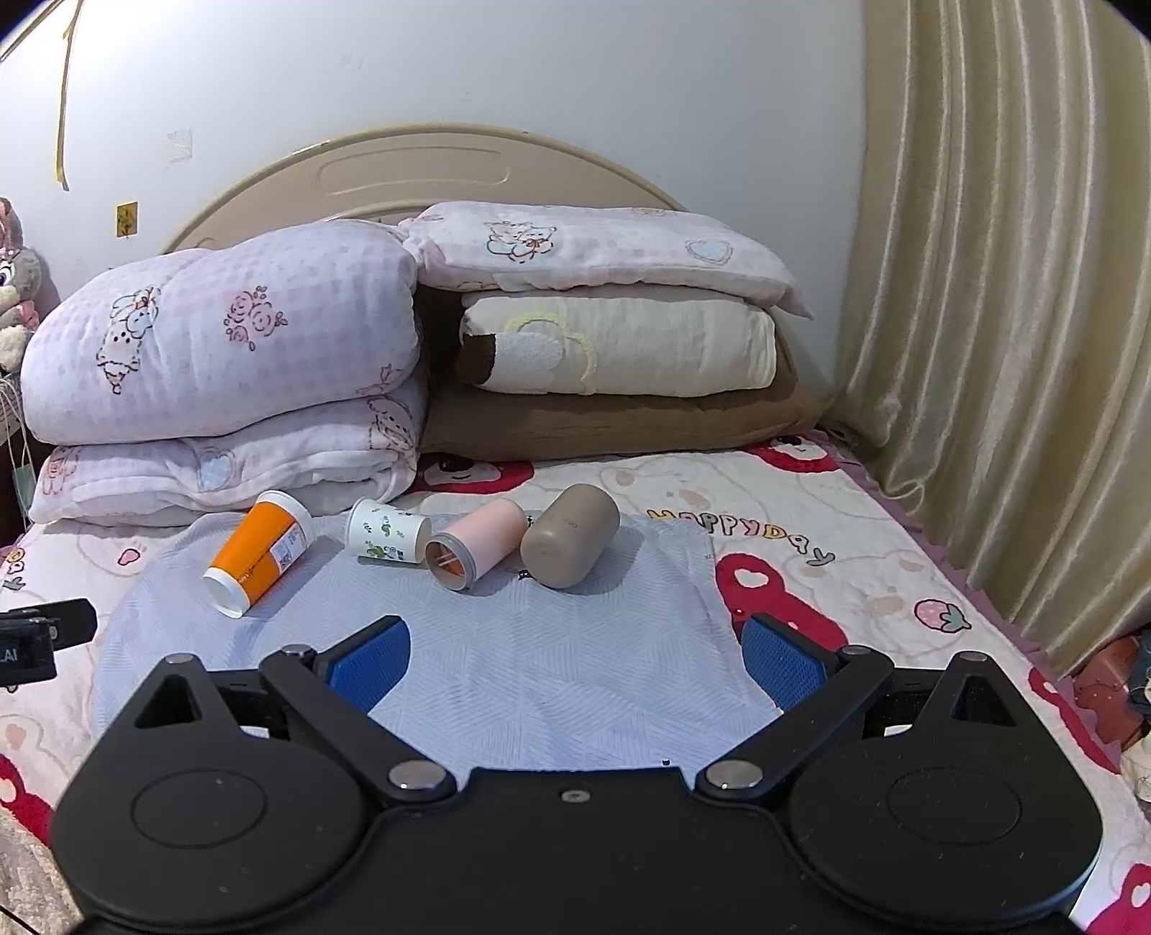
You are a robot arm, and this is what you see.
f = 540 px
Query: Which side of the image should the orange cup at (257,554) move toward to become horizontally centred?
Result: Right.
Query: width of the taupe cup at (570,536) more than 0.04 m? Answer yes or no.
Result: Yes.
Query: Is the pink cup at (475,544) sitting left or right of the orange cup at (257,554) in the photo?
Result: Right.
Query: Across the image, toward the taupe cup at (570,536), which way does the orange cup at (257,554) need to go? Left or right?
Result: Right.
